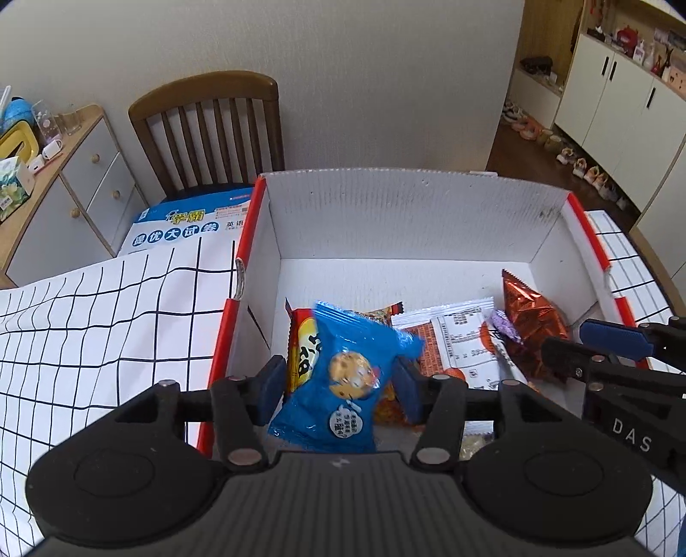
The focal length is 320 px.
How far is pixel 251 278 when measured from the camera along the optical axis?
0.680ft

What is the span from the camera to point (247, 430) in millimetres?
70

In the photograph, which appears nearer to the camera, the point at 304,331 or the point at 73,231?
the point at 304,331

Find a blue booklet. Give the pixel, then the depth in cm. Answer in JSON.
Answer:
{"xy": [188, 227], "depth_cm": 77.8}

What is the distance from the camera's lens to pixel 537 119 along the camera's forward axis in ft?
6.464

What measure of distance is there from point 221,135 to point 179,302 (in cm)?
71.0

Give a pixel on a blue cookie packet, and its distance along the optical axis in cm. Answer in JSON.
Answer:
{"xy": [343, 377], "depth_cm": 14.0}

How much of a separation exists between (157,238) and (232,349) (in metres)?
0.744

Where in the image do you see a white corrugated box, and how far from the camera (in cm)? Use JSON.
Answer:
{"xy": [407, 214], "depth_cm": 27.2}

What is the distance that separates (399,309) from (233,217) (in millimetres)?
658

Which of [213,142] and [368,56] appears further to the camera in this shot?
[213,142]

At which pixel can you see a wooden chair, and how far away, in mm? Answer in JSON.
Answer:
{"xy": [220, 84], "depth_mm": 665}

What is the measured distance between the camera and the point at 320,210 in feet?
0.887

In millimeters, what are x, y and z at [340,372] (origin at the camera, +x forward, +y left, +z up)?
(141, -1, -39)

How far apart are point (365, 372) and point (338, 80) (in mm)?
900

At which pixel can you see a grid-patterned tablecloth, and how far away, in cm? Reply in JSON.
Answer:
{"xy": [107, 321], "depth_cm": 28.7}

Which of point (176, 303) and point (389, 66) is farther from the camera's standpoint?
point (389, 66)

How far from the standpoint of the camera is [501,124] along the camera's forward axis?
2.064m

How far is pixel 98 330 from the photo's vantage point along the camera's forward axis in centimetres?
27.9

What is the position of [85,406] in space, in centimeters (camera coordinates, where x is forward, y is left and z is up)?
(23.0, 25.5, -12.2)

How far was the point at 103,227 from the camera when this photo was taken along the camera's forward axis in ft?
2.205

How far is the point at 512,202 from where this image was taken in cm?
25.2
